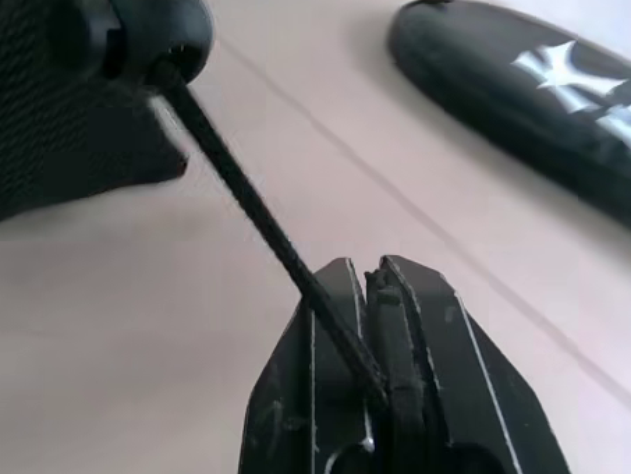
**What depth does the camera see the spot at (341,399) at?**
6.3 cm

**Given the spot at (389,161) and the spot at (484,69), return the one farther from the camera.**
the spot at (484,69)

**I'm trying to figure out if the spot at (314,356) or the spot at (550,250) is closer to the camera. Which?**
the spot at (314,356)

**Can you tell me whether the spot at (323,358) or the spot at (38,94) is closer to the camera?**
the spot at (323,358)

**How far do you reckon the spot at (389,161) is from the spot at (484,69)?**
10.5 cm

